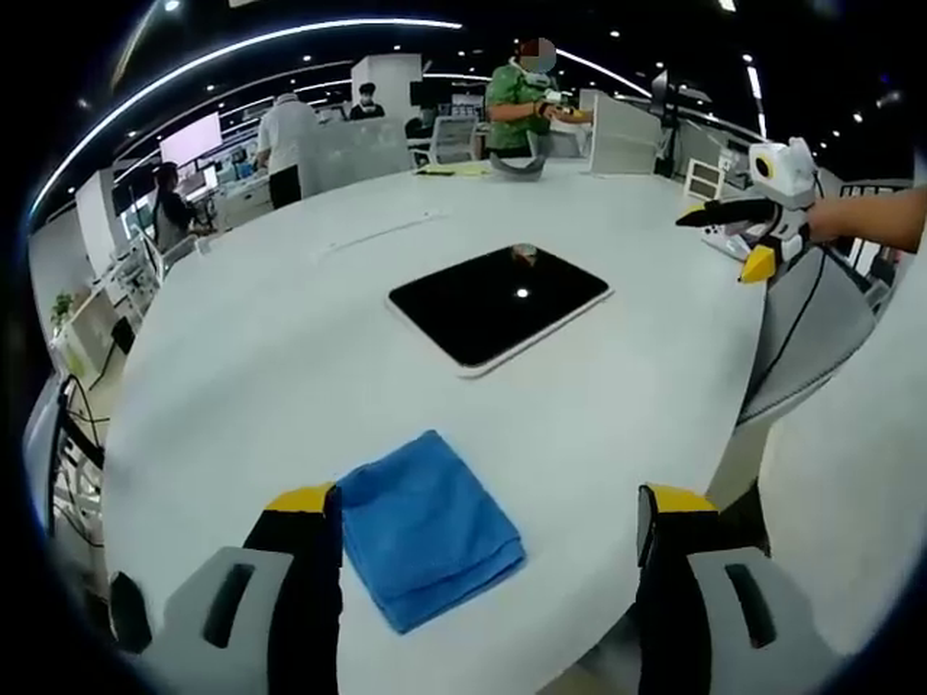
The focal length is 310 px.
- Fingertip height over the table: 0.07 meters
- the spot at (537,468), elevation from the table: 0.00 meters
